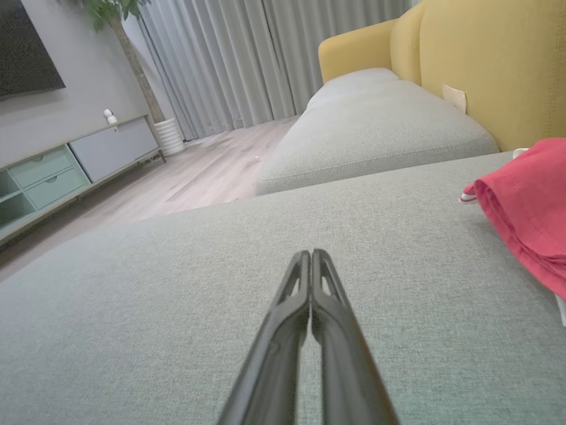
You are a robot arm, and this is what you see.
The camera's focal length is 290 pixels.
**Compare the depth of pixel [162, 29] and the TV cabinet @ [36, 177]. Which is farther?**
pixel [162, 29]

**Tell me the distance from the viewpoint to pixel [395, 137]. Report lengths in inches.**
about 25.3 inches

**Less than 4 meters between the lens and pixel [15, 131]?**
yes

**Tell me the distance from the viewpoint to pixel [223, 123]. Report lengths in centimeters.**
about 407.5 centimeters

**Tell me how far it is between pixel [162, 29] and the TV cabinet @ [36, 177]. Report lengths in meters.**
about 2.607 meters

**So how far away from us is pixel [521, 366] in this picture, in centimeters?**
about 13.9 centimeters

